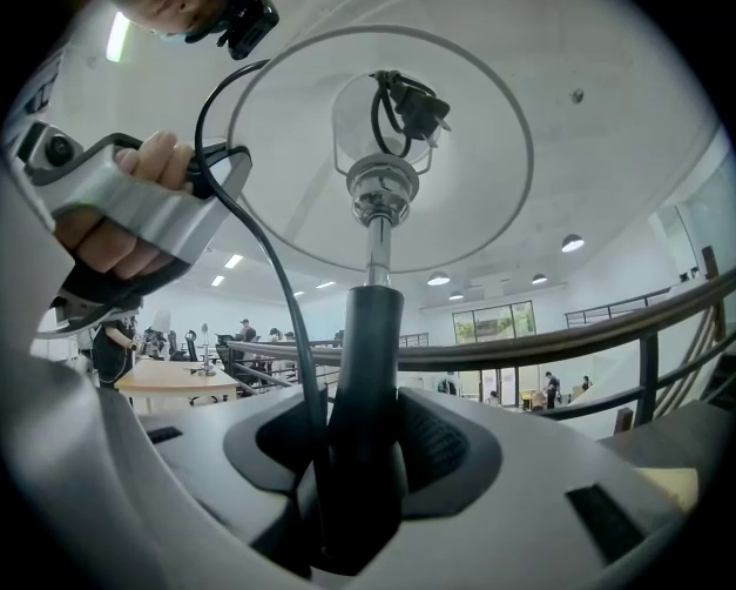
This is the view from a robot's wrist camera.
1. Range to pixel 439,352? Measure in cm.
Around 50.9 centimetres.
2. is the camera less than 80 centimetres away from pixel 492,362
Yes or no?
Yes
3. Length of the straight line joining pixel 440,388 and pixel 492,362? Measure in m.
6.908 metres
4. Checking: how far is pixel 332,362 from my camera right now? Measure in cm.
Somewhere near 72.8 centimetres.
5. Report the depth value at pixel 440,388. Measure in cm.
I'd say 596.9 centimetres.
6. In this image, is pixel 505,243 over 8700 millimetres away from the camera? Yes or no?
No
